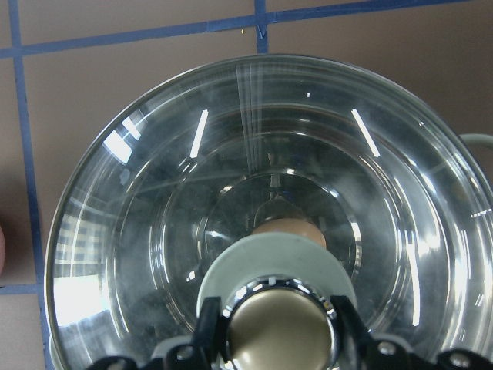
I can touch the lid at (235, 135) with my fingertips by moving 0.02m to the left, 0.08m up and 0.10m forward.
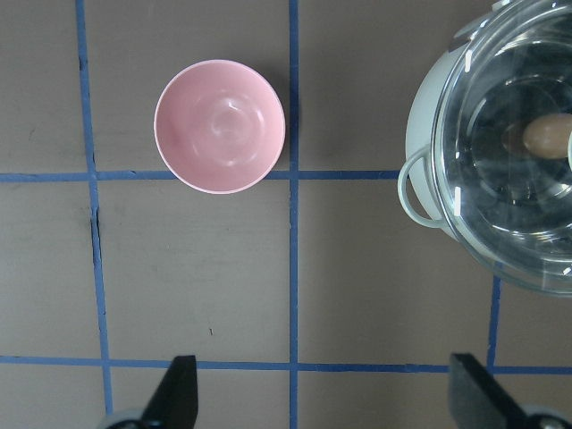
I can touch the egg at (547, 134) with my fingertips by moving 0.23m to the right, 0.11m up and 0.24m forward.
